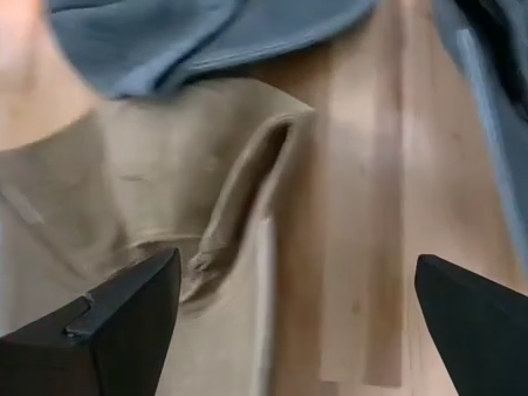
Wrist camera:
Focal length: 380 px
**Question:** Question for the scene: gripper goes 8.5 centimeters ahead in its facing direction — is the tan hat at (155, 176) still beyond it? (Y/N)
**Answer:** Y

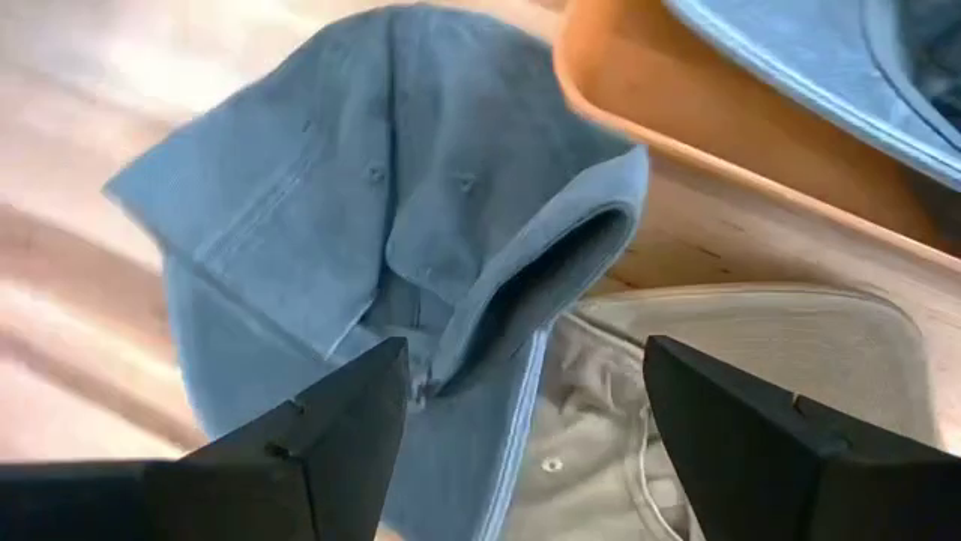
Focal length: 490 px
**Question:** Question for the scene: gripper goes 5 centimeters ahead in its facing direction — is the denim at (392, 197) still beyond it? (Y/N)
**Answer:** Y

